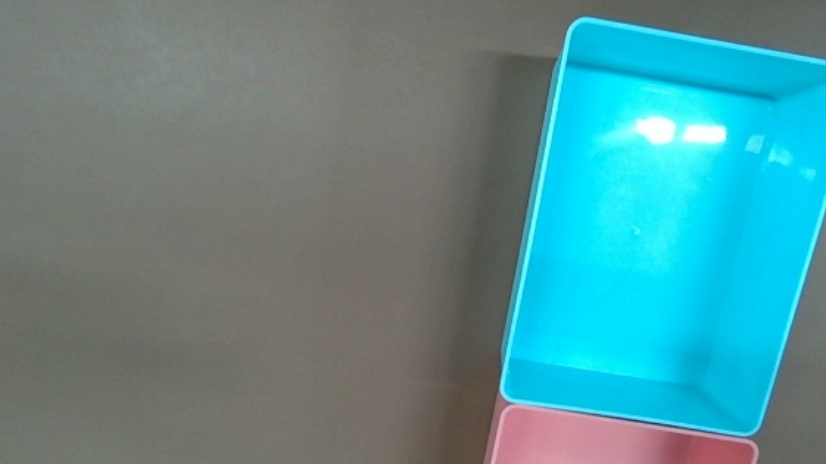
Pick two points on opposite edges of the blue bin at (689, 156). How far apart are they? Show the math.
Real size ≈ 32.3 cm
Opposite edges: (644, 420), (714, 42)
Size in pixels = √((714 - 644)² + (420 - 42)²) = 384 px
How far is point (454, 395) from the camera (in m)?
0.610
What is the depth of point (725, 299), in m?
0.588
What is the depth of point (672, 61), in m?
0.494
